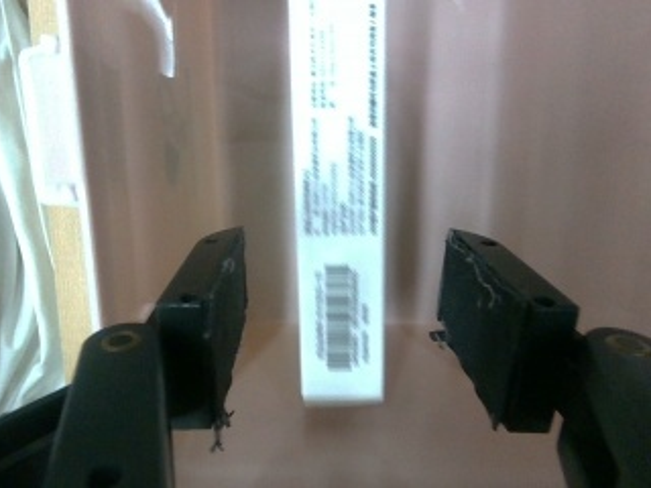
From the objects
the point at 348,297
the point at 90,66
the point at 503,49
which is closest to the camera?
the point at 90,66

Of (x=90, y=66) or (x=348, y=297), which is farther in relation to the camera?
(x=348, y=297)

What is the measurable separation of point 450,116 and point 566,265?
0.097m

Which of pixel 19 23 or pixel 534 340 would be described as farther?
pixel 19 23

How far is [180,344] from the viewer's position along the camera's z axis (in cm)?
7.4

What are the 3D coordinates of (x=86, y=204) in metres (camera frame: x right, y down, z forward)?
(-0.065, -0.011, 0.115)

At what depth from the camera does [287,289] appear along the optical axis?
230 mm

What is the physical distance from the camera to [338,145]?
13.5 centimetres

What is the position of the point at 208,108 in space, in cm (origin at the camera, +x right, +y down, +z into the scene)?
(-5.7, -6.5, 20.9)

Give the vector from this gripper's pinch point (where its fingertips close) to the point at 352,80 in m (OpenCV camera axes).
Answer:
(0.006, -0.056, 0.017)

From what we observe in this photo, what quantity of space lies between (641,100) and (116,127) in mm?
229

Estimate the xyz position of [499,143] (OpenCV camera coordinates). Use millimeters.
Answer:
(84, -49, 220)

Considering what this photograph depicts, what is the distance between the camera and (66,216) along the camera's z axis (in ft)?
0.781

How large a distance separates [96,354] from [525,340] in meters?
0.070

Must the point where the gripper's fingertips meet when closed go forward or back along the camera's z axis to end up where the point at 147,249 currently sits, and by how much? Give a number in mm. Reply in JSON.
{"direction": "forward", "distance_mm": 42}

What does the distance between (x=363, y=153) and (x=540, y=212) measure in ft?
0.438

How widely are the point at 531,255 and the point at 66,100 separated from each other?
0.708ft

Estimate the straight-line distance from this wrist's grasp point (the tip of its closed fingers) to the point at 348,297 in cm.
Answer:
3.7

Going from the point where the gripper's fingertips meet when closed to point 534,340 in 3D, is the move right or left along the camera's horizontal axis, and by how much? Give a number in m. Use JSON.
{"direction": "right", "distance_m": 0.033}

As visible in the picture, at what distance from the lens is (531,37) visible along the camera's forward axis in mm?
208

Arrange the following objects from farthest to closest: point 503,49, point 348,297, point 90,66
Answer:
1. point 503,49
2. point 348,297
3. point 90,66

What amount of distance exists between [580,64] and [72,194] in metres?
0.221

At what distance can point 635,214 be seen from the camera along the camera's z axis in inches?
8.92

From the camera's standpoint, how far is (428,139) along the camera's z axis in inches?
8.68

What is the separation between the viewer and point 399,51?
8.24 inches

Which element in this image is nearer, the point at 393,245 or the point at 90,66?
the point at 90,66

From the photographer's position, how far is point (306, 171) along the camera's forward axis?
0.451 ft
